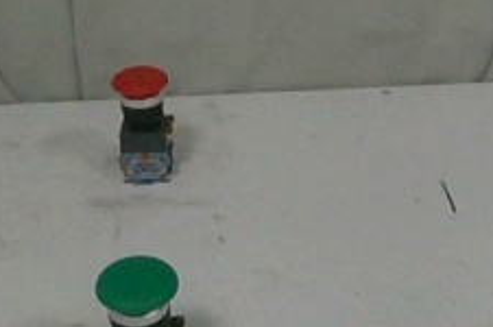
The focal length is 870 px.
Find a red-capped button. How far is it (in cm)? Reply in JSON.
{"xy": [138, 81], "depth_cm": 57.9}
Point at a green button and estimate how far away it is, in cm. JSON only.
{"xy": [134, 286], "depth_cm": 40.3}
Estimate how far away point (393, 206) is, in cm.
57.9
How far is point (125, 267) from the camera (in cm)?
41.5
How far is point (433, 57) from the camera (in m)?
0.703
